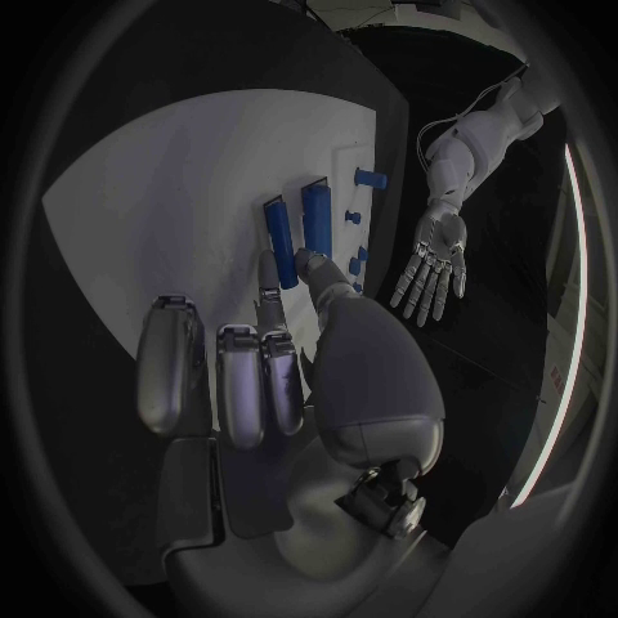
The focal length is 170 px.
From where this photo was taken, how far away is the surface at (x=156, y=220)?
67 millimetres

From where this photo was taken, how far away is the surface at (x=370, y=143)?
231 millimetres

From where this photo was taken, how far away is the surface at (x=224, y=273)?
115 millimetres

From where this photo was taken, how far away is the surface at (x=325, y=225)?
145 millimetres

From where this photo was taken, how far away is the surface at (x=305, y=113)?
119 millimetres

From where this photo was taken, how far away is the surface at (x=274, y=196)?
128 millimetres

